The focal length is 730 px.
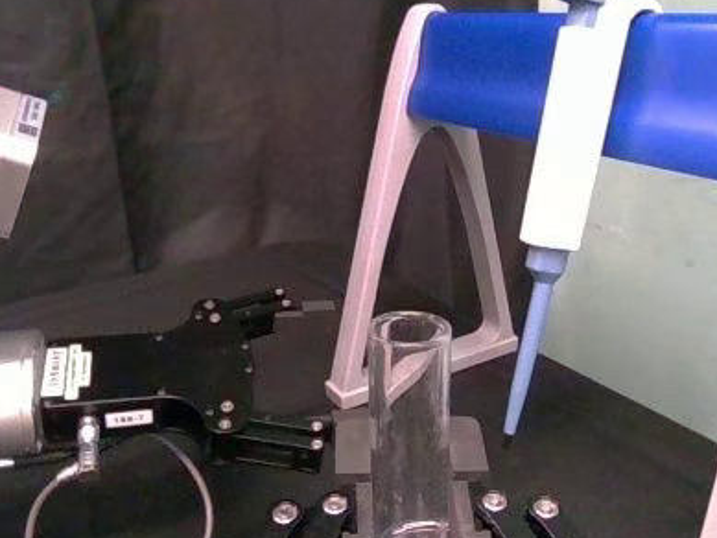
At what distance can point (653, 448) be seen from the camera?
0.489 metres

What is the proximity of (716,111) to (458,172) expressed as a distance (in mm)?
247

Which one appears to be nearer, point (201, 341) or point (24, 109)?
point (24, 109)

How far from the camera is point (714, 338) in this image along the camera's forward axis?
2.646 feet

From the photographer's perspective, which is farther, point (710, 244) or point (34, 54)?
point (710, 244)

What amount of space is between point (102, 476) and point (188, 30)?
18.38 inches

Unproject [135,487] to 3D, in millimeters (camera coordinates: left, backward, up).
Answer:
(138, -459, -135)

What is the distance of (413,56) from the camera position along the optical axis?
473 mm

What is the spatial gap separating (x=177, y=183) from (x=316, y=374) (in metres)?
0.324

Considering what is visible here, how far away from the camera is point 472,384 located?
1.872ft

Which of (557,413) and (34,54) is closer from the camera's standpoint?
(557,413)

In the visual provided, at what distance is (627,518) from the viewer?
0.434m

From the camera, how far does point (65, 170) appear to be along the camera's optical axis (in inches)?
28.12

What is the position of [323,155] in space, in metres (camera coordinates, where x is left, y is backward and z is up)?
(0.042, -0.863, 0.137)

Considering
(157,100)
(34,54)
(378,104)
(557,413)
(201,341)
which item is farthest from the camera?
(378,104)

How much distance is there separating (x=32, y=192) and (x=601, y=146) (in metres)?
0.570

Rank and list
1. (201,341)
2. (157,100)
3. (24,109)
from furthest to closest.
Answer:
(157,100)
(201,341)
(24,109)

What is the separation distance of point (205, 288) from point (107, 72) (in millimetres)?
239

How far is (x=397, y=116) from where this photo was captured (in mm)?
485

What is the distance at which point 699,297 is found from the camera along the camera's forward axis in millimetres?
807

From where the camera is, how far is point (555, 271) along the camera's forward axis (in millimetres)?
349

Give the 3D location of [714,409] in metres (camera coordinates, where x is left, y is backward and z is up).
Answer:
(-0.401, -0.833, -0.158)

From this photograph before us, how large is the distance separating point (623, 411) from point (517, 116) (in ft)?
0.804
